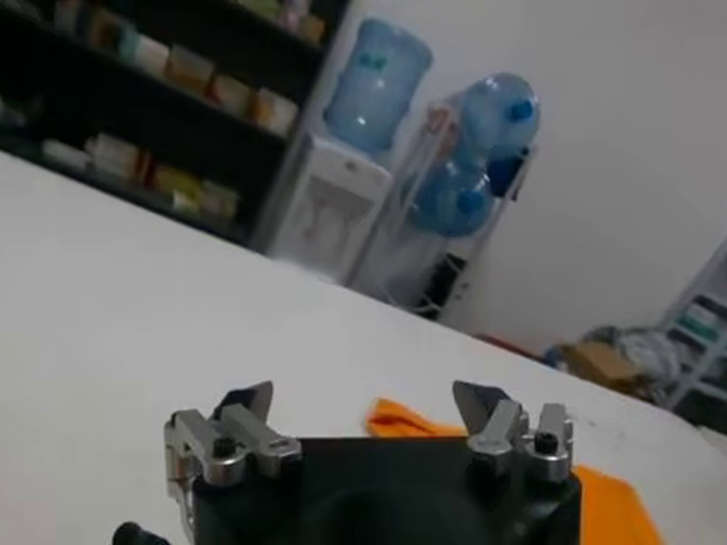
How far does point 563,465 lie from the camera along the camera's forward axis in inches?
6.30

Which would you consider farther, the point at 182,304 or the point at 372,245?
the point at 372,245

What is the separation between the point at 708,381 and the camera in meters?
2.444

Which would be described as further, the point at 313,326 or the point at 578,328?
the point at 578,328

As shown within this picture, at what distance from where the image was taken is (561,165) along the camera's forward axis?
216.7cm

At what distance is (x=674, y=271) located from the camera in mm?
2485

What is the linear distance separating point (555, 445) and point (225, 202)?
178.2 centimetres

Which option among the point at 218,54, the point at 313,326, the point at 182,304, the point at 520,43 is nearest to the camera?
the point at 182,304

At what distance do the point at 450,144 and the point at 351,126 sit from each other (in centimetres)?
37.1

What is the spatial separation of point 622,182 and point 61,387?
2.437 m

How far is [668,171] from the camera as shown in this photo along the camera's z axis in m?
2.269

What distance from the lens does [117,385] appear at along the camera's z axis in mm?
316

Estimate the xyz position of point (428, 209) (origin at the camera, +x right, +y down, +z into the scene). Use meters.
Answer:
(0.228, -0.222, 1.738)

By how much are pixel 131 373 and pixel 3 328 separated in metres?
0.087

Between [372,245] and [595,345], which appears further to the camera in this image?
[595,345]

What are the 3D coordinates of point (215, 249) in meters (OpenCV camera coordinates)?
(-0.184, -0.028, 0.597)

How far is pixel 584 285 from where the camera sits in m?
2.415

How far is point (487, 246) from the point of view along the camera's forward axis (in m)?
2.249

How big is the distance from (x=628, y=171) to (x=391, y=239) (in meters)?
1.125

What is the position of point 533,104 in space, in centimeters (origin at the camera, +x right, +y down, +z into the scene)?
(54.6, -54.0, 158.3)

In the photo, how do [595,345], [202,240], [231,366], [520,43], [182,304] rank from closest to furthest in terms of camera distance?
[231,366], [182,304], [202,240], [520,43], [595,345]

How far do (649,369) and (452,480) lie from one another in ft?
8.539

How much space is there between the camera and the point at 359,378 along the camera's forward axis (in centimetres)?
47.9
